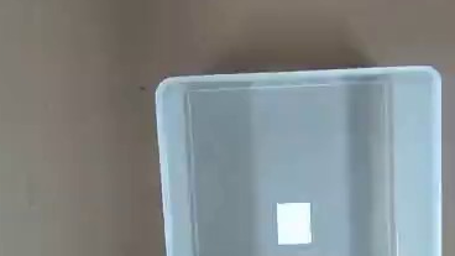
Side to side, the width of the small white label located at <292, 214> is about 34 mm.
